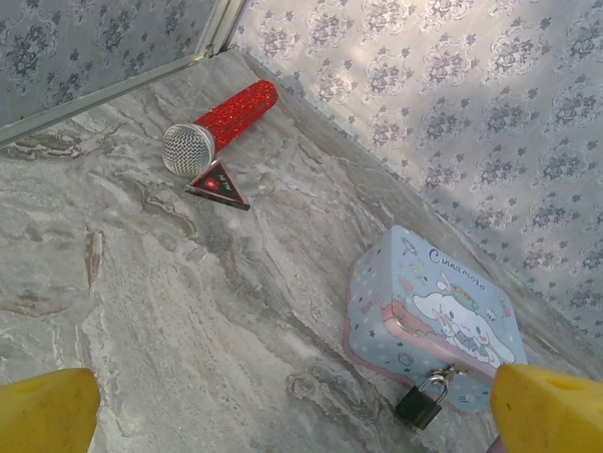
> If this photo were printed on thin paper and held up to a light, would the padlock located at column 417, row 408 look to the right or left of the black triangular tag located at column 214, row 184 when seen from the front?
Right
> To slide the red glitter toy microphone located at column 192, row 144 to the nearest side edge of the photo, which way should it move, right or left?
Left
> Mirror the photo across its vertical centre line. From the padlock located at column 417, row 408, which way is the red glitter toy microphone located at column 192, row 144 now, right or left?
Right
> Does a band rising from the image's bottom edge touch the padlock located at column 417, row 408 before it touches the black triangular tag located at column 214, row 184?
Yes
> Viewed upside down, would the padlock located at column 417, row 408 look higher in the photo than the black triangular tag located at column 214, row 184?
Yes
